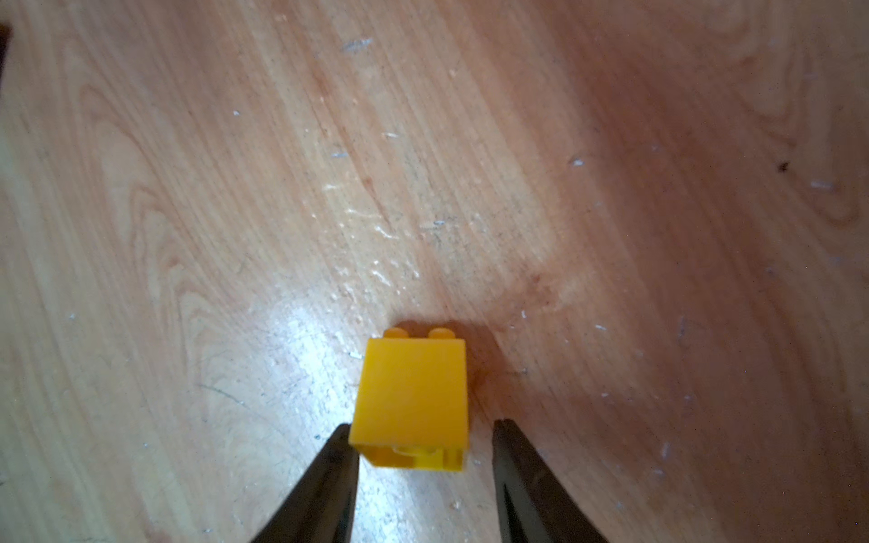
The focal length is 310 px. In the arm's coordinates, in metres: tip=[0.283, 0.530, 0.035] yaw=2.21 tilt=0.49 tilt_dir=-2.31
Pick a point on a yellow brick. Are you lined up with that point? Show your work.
Yellow brick: at (414, 400)
Going straight down, the gripper lands at: (431, 412)
Error right in the picture ≈ -0.003 m
Error up in the picture ≈ 0.015 m
Picture right, in the arm's axes = (cos(yaw), sin(yaw)) = (cos(2.21), sin(2.21)) = (-0.597, 0.803)
Picture up, in the arm's axes = (-sin(yaw), cos(yaw)) = (-0.803, -0.597)
Move = error right * picture right + error up * picture up = -0.003 * (-0.597, 0.803) + 0.015 * (-0.803, -0.597) = (-0.010, -0.011) m
Target = tip + move = (0.283, 0.530) + (-0.010, -0.011) = (0.273, 0.519) m
Distance to move = sqrt((-0.010)^2 + (-0.011)^2) = 0.015 m
Lined up (within 0.02 m)? 0.015 < 0.02, so yes
